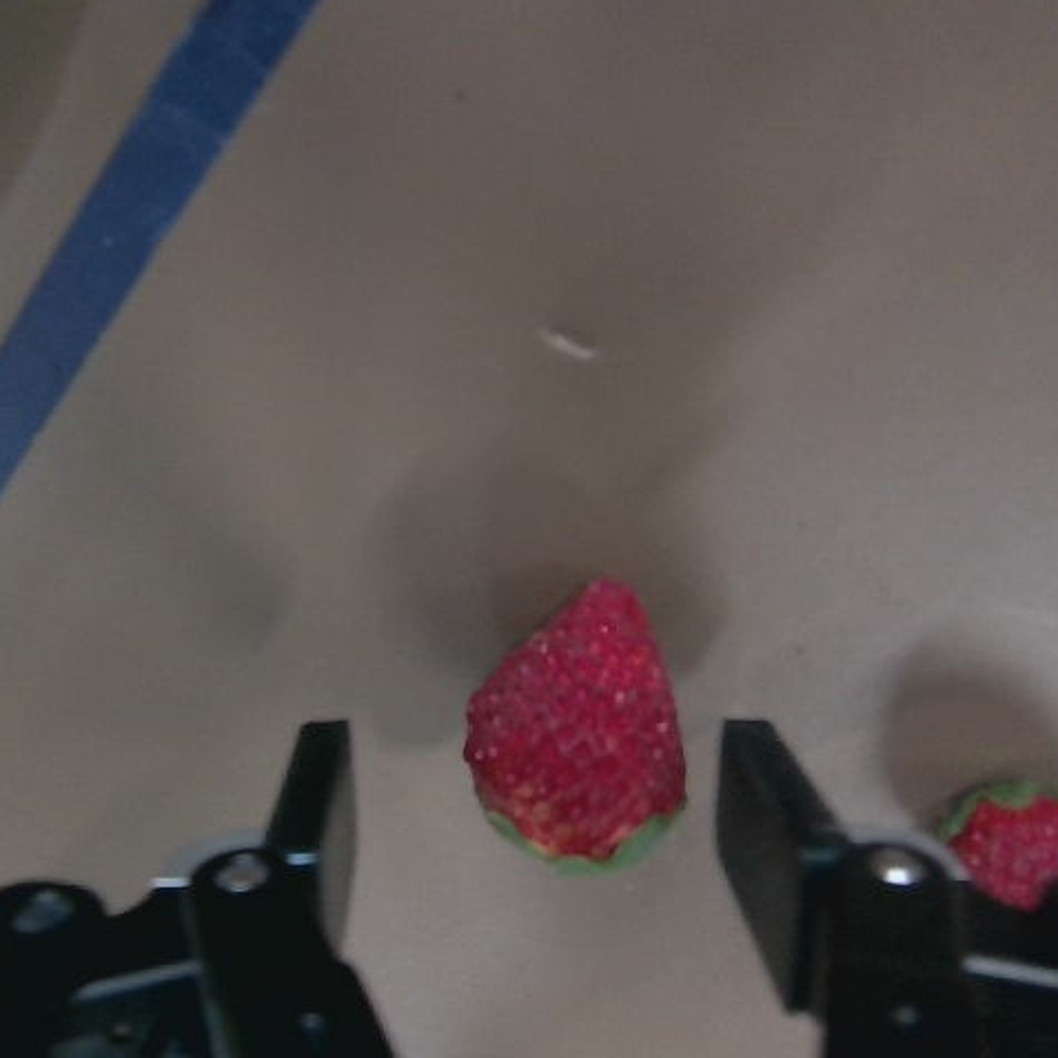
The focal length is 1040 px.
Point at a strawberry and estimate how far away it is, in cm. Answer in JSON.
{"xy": [573, 757], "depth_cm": 13.3}
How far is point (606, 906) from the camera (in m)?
0.19
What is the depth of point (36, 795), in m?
0.18
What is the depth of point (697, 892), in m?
0.18
